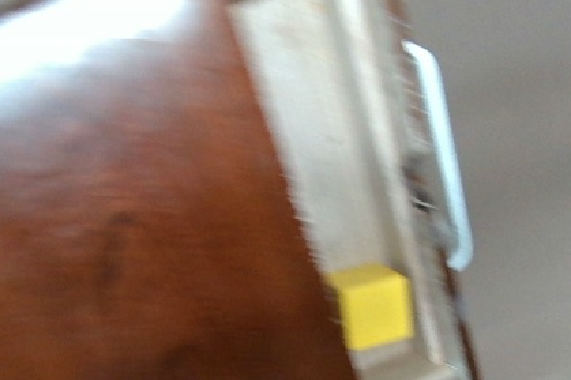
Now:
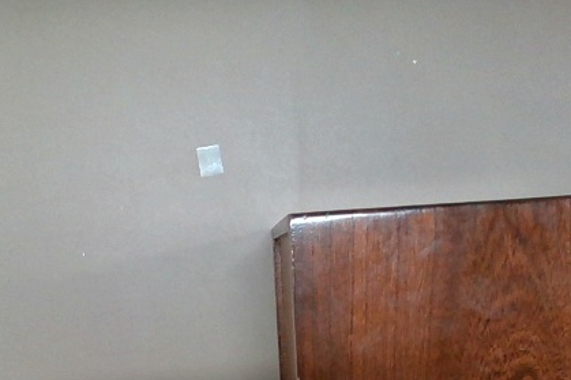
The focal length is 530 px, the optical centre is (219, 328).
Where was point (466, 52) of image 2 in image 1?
out of view
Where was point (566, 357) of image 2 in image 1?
[164, 187]
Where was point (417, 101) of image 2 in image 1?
out of view
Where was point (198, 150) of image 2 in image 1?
out of view
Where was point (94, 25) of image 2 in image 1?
out of view
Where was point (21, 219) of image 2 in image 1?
out of view
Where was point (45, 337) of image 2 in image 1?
out of view
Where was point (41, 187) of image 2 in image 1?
out of view
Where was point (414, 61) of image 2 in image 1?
out of view
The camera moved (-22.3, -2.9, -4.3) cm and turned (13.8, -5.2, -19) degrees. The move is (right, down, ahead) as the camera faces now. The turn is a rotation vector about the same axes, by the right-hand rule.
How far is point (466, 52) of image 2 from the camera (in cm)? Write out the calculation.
In image 1: out of view, so can't triangulate
Estimated depth: about 52.5 cm
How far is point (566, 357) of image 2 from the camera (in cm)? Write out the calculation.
In image 1: (164, 187)
Lens distortion: small
With the camera's turn undone = (164, 187) rotated by (-13.8, 5.2, 19) degrees = (239, 314)
Shift in x = 239 - 566 = -327 px
Pixels from centre = 239 - 219 = 20 px
Depth = (focal length * move right - pixels from centre * move ahead) / shift = (530 * (-22.3) - 20 * (-4.3)) / (-327) = (-11819 - (-86)) / (-327) = -11733 / (-327) = 35.9 cm
